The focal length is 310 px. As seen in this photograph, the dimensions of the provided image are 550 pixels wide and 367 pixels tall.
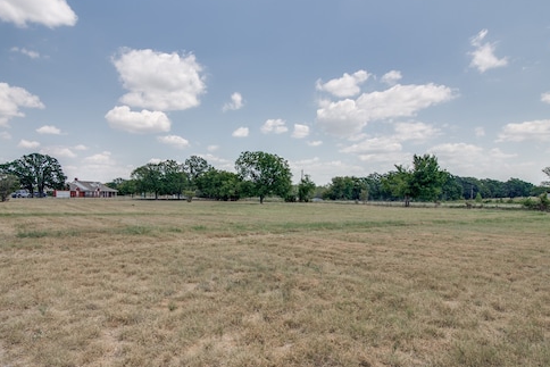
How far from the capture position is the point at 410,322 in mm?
5283

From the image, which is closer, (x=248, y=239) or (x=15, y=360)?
(x=15, y=360)

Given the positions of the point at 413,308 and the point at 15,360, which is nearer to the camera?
the point at 15,360

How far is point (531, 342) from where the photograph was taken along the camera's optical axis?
4.72 m

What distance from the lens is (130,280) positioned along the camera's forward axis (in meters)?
7.46

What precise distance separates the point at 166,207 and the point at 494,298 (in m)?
43.7

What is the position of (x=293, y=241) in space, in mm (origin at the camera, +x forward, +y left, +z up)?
(14371, -813, -2741)

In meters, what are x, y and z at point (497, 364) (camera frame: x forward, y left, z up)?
(4.02, -2.74, -2.26)

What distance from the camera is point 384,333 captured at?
4778 millimetres

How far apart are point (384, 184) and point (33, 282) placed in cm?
7303

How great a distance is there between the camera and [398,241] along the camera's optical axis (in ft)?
48.6

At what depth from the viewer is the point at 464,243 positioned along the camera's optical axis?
14365 mm

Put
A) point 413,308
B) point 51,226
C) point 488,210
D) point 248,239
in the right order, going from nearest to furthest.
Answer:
point 413,308 < point 248,239 < point 51,226 < point 488,210

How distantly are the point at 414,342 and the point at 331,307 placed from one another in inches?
63.7

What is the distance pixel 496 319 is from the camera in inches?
221

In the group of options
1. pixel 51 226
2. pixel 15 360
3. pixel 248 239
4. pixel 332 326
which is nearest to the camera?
pixel 15 360

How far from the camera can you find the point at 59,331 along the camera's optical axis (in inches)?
174

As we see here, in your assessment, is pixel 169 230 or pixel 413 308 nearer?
pixel 413 308

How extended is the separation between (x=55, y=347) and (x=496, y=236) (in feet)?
63.6

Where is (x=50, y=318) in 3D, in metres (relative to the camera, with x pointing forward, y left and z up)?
(4.89, 3.84, -2.32)

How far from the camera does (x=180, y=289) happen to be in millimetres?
6838

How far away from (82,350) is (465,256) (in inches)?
469

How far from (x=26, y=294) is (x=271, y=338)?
17.6 feet
